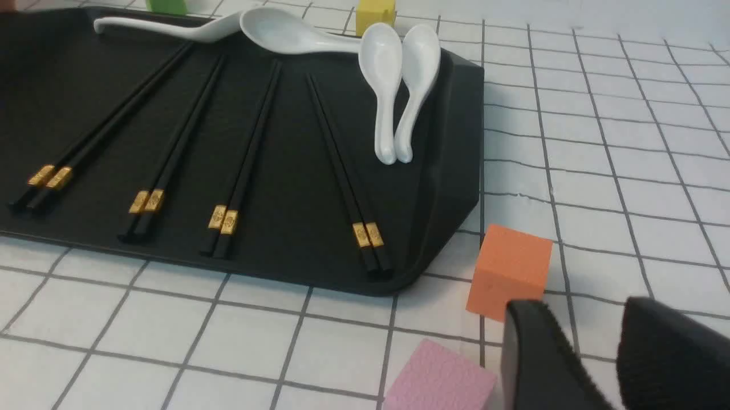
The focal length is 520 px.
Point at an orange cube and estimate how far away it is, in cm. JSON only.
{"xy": [507, 271], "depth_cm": 26.3}
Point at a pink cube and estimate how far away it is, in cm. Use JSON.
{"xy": [438, 378], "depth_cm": 23.5}
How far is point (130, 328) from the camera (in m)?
0.280
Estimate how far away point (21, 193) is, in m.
0.345
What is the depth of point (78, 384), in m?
0.257
